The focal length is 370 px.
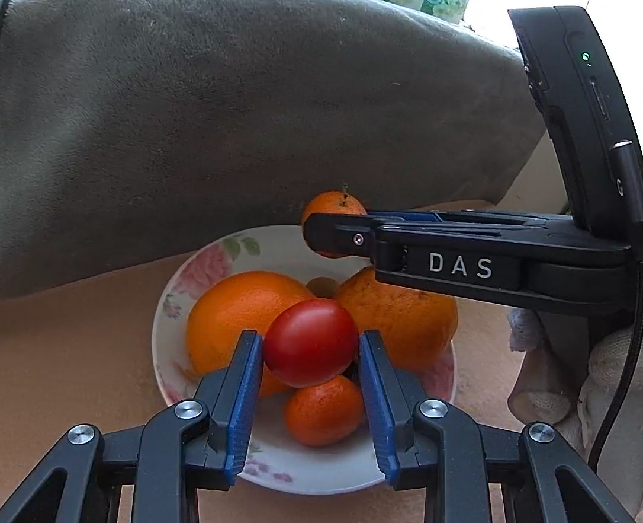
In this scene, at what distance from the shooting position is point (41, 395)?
15.2 cm

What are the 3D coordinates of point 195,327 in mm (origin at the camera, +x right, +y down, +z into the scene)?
(-58, 31, 160)

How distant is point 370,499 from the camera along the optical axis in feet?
0.54

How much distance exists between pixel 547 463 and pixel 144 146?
192 millimetres

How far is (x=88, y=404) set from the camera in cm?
16.1

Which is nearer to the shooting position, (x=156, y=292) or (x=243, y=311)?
(x=243, y=311)

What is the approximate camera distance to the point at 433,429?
71 millimetres

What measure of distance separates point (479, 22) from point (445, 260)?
149.8cm

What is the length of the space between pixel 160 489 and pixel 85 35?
0.17m

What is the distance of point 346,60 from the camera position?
188mm

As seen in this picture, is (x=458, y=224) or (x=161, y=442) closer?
(x=161, y=442)

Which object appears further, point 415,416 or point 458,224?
point 458,224

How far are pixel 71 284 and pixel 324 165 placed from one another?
0.19m

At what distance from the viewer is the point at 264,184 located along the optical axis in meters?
0.23

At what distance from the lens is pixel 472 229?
0.10 m

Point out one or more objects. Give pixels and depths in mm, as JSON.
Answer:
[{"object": "floral white plate", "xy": [176, 295], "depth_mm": 198}, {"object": "small mandarin", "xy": [324, 413], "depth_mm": 162}, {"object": "grey blanket-covered cushion", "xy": [200, 102], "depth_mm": 158}, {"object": "red tomato", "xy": [311, 349], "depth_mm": 107}]

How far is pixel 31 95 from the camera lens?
11.4 cm

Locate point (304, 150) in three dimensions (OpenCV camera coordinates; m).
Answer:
(-0.011, -0.070, 0.222)
